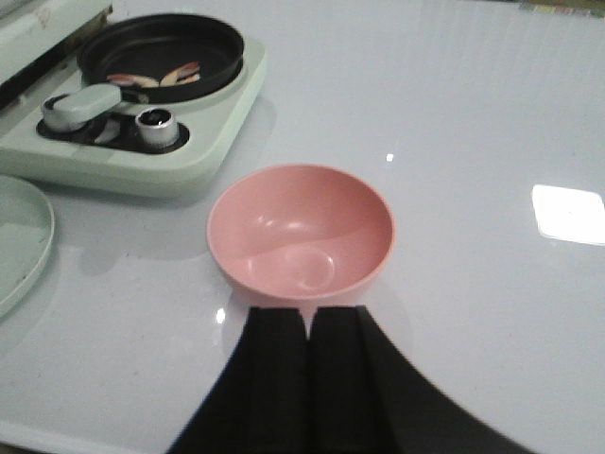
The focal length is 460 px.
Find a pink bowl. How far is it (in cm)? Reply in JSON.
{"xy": [301, 234], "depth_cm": 38.5}
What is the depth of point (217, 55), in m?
0.523
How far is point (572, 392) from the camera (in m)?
0.301
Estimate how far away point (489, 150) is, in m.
0.497
